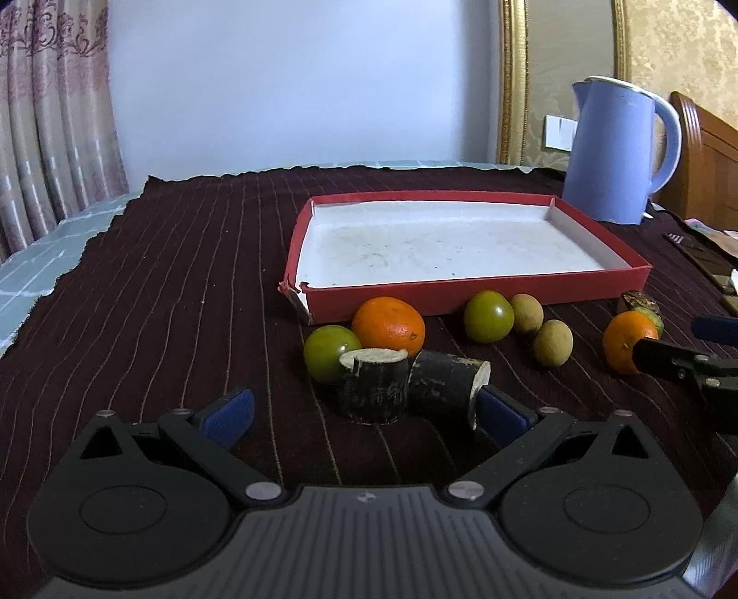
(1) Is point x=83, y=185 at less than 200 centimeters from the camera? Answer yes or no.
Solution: yes
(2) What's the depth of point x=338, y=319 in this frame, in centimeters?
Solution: 22.9
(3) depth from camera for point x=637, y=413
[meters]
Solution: 0.152
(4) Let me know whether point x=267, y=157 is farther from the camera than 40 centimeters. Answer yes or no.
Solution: yes
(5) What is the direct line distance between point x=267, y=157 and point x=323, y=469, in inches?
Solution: 38.4
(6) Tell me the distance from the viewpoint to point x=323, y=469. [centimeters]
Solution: 14.1
